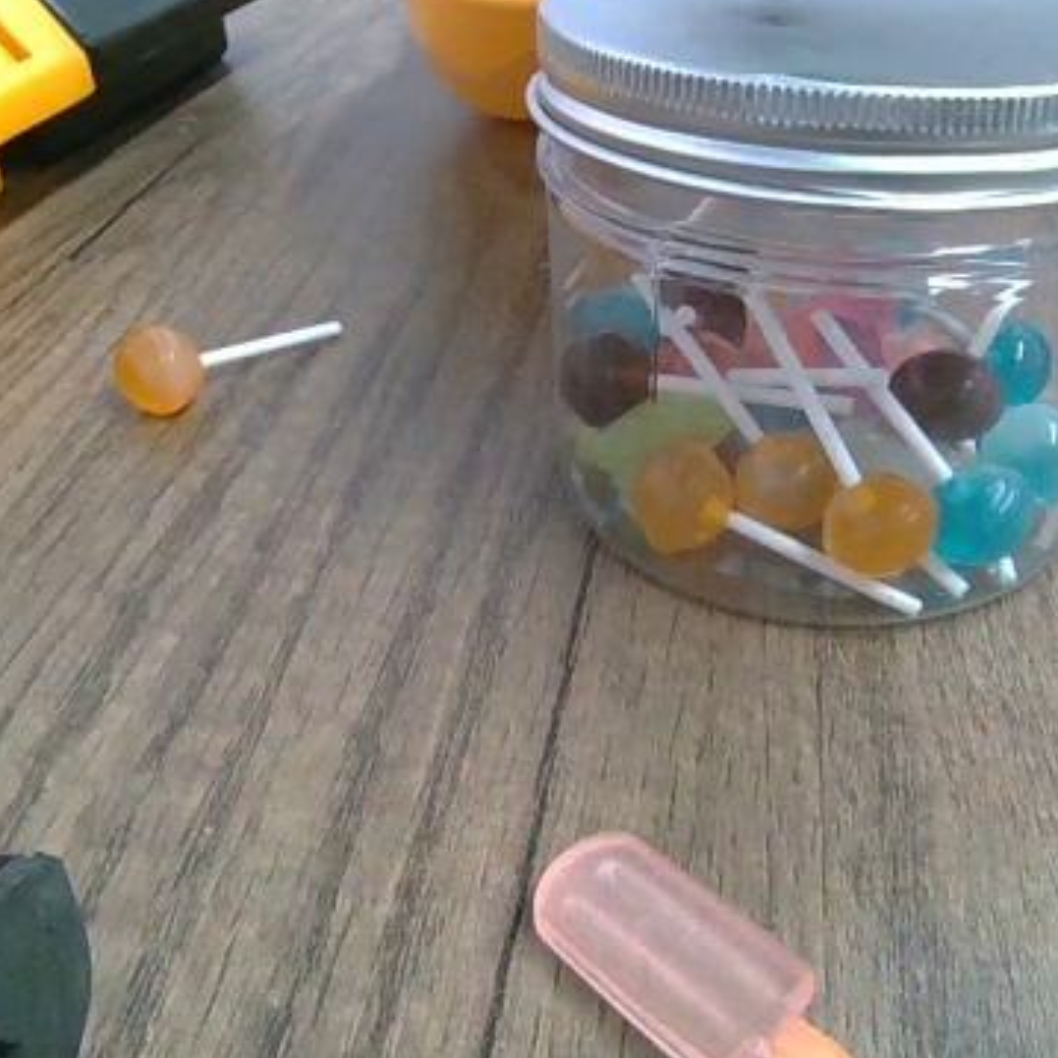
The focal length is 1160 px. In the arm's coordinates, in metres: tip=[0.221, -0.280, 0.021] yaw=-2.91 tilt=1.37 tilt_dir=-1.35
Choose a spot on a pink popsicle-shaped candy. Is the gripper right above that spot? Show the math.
Pink popsicle-shaped candy: at (673, 956)
Going straight down, the gripper lands at: (610, 1038)
Gap right in the picture ≈ 0.006 m
Gap up in the picture ≈ 0.007 m
Picture right, in the arm's axes = (cos(yaw), sin(yaw)) = (cos(-2.91), sin(-2.91)) = (-0.973, -0.230)
Picture up, in the arm's axes = (-sin(yaw), cos(yaw)) = (0.230, -0.973)
Move = gap right × picture right + gap up × picture up = 0.006 × (-0.973, -0.230) + 0.007 × (0.230, -0.973) = (-0.004, -0.008) m
Target = tip + move = (0.221, -0.280) + (-0.004, -0.008) = (0.217, -0.288) m
Length of the move = √((-0.004)² + (-0.008)²) = 0.009 m
Lined up (within 0.02 m)? 0.009 < 0.02, so yes
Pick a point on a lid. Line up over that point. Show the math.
Lid: at (829, 72)
Going straight down, the gripper lands at: (610, 1038)
Gap right in the picture ≈ 0.020 m
Gap up in the picture ≈ 0.064 m
Picture right, in the arm's axes = (cos(yaw), sin(yaw)) = (cos(-2.91), sin(-2.91)) = (-0.973, -0.230)
Picture up, in the arm's axes = (-sin(yaw), cos(yaw)) = (0.230, -0.973)
Move = gap right × picture right + gap up × picture up = 0.020 × (-0.973, -0.230) + 0.064 × (0.230, -0.973) = (-0.005, -0.067) m
Target = tip + move = (0.221, -0.280) + (-0.005, -0.067) = (0.216, -0.347) m
Length of the move = √((-0.005)² + (-0.067)²) = 0.067 m
Lined up before moving (within 0.02 m)? 0.067 ≥ 0.02, so no
